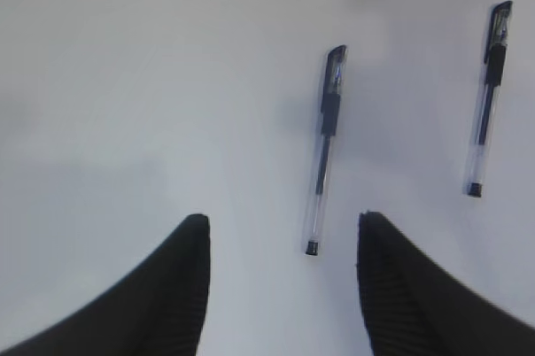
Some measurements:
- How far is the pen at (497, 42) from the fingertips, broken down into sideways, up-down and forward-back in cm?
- 15.9 centimeters right / 1.6 centimeters up / 22.5 centimeters forward
